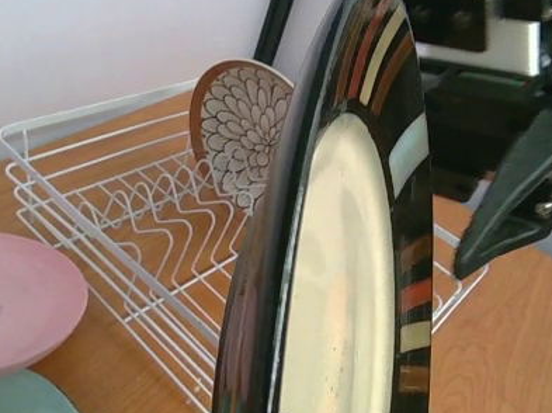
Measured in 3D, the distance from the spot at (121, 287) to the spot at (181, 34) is 17 inches.
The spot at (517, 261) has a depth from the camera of 32 inches.
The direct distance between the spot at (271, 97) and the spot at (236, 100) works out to 2 inches.
